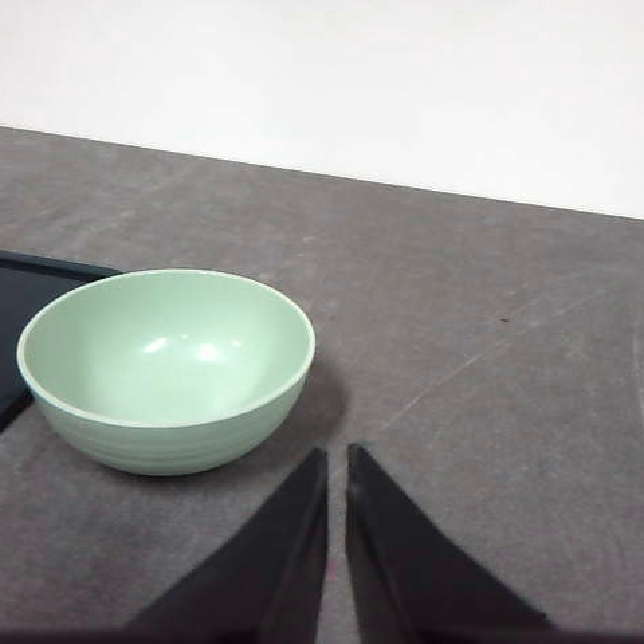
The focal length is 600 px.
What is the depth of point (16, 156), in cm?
65.9
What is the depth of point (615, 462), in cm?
33.3
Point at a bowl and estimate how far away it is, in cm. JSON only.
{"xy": [168, 369], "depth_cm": 35.5}
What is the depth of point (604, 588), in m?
0.262
